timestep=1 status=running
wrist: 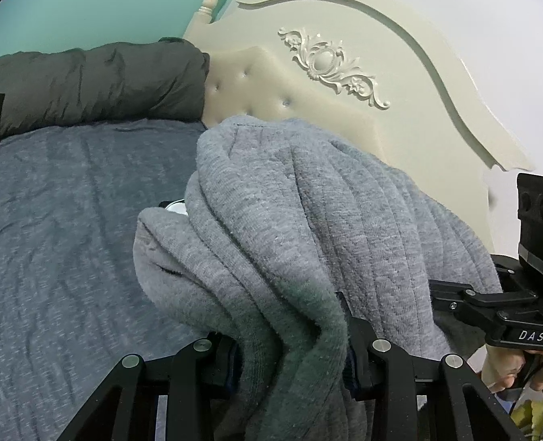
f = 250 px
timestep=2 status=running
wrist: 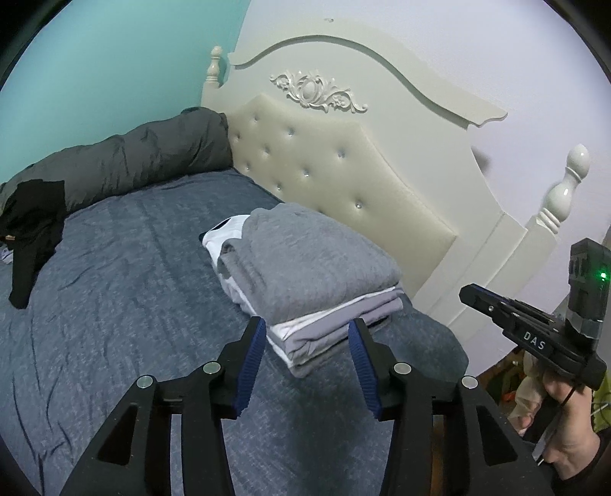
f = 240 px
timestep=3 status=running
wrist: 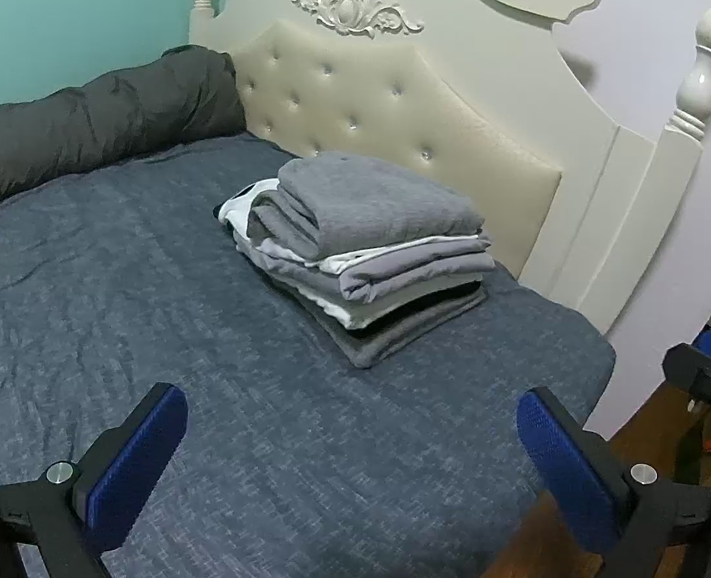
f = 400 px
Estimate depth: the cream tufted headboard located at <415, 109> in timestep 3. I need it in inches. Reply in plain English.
Somewhere near 26.1 inches.
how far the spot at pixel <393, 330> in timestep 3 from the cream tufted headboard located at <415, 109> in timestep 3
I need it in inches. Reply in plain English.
I'd say 15.8 inches.
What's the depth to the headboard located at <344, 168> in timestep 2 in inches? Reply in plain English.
Maybe 21.7 inches.
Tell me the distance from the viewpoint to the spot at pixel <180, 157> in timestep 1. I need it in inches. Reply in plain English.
About 25.1 inches.
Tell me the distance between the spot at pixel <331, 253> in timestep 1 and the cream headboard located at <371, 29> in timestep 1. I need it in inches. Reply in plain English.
Somewhere around 22.1 inches.
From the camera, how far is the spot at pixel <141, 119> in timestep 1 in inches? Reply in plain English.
It's about 25.8 inches away.
